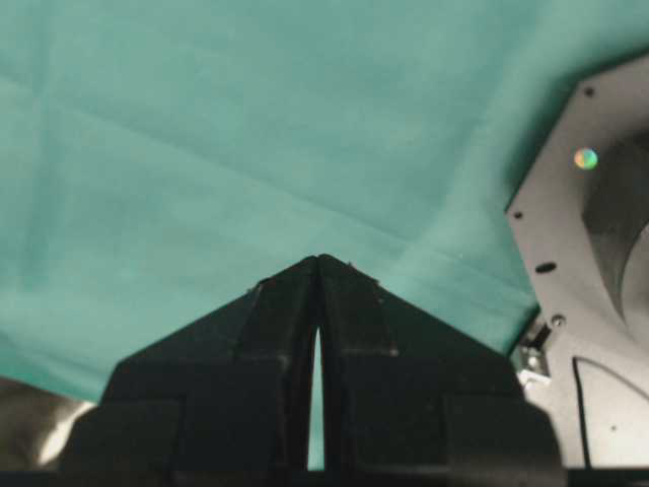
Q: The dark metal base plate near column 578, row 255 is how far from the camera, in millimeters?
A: The depth is 387 mm.
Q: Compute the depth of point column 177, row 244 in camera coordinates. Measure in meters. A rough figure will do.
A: Roughly 0.46 m from the viewpoint.
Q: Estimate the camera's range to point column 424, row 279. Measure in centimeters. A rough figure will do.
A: Around 44 cm.
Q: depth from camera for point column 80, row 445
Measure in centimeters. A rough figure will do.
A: Looks like 8 cm.
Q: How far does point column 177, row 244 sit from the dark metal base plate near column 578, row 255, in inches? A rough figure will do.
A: Somewhere around 10 in.
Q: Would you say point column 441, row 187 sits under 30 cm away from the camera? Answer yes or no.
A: no
